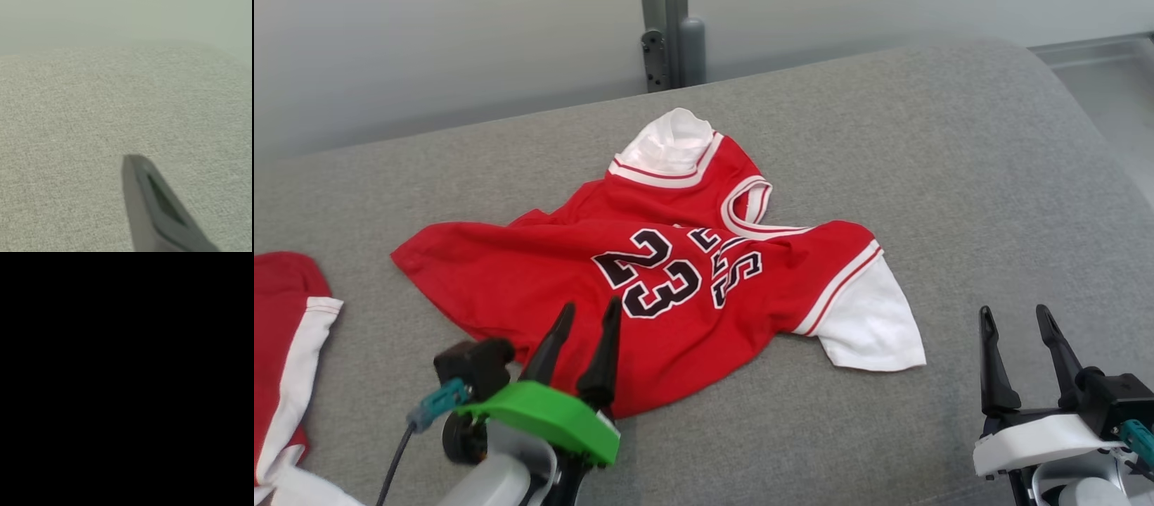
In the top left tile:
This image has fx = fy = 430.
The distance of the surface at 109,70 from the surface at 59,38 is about 14 in.
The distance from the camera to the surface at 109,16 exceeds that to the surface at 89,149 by 19 in.
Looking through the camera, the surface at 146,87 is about 16 in away.
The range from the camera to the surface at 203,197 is 11 in.
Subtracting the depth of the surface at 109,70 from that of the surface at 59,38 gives 13 in.
